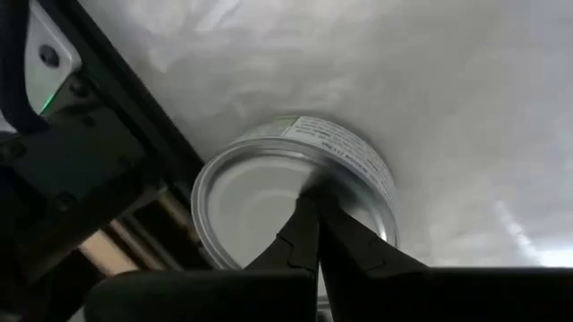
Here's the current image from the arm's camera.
the surface at (332, 150) z distance from camera: 3.8 inches
the surface at (123, 148) depth from viewpoint: 5.3 inches
the surface at (0, 222)/the surface at (58, 110) closer to camera: the surface at (0, 222)
the surface at (283, 238) or the surface at (475, 151) in front: the surface at (283, 238)
the surface at (55, 219) depth value: 4.3 inches
